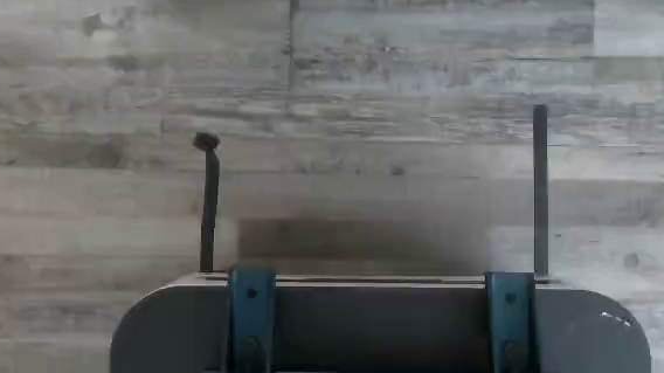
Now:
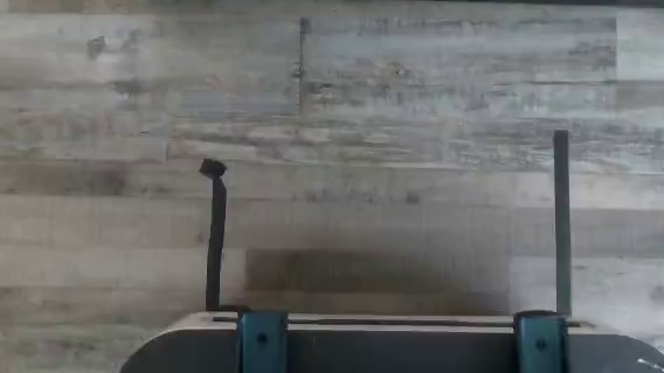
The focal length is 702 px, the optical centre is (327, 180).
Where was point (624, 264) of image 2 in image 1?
[600, 233]
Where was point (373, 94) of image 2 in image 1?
[360, 70]
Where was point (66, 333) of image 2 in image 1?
[66, 300]
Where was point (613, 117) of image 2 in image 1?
[590, 92]
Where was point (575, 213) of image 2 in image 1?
[554, 183]
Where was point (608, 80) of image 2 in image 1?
[586, 56]
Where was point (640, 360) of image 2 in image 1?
[603, 314]
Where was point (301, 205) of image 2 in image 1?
[290, 177]
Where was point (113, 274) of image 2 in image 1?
[111, 243]
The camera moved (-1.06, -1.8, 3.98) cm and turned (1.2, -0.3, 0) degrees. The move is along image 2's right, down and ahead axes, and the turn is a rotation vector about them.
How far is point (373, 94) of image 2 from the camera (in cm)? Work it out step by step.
Match in image 1: (360, 70)
Lens distortion: small
Corrected for the turn = (360, 70) rotated by (-1.2, 0.3, 0) degrees = (364, 85)
Shift in x = 364 - 373 = -9 px, too small to triangulate
Estimated depth ≈ 94.9 cm
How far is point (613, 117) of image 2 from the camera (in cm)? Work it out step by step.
Match in image 1: (590, 92)
Lens distortion: small
Corrected for the turn = (590, 92) rotated by (-1.2, 0.3, 0) degrees = (594, 107)
Shift in x = 594 - 613 = -19 px
Pixels from centre = 594 - 327 = 267 px
Depth = (focal length · move right - pixels from centre · move ahead) / shift = (702 · (-1.06) - 267 · 3.98) / (-19) = (-744.12 - 1062.66) / (-19) = -1806.78 / (-19) = 95.1 cm
